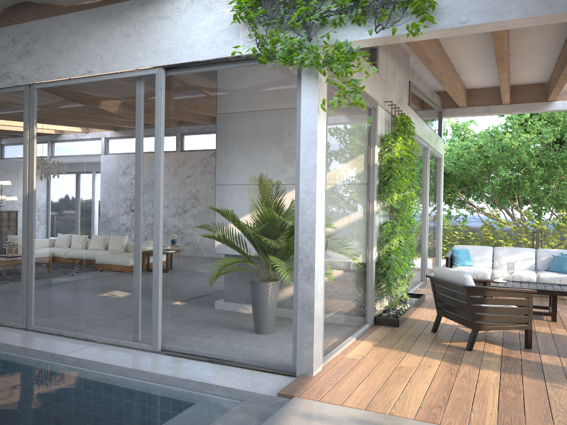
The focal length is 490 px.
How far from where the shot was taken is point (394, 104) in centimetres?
621

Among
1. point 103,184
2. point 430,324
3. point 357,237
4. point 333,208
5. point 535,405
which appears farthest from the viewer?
point 430,324

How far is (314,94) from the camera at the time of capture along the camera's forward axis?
402 cm

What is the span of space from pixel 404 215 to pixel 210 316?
137 inches

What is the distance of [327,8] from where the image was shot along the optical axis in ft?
12.4

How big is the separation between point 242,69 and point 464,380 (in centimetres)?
326

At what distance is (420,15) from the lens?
12.0 ft

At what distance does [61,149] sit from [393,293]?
412cm

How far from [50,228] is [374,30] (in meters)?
3.91

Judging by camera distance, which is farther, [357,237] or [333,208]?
[357,237]

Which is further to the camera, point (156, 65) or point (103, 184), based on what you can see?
point (103, 184)

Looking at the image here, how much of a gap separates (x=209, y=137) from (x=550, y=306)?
16.8 feet

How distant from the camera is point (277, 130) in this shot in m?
4.27

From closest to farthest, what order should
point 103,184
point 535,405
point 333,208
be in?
point 535,405
point 333,208
point 103,184

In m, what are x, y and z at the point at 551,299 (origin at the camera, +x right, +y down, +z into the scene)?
(3.60, 1.17, 6.60)

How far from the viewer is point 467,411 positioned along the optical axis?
3.37 m

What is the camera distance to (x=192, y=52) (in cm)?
452

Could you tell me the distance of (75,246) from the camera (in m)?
5.17

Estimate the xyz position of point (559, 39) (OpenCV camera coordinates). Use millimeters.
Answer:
(3845, -2418, 6840)

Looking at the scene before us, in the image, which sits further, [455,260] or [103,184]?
[455,260]

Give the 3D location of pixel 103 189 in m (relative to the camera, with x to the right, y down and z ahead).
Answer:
(-1.84, -0.23, 5.00)

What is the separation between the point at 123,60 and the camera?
4870mm

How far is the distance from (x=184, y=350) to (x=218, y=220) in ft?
4.25
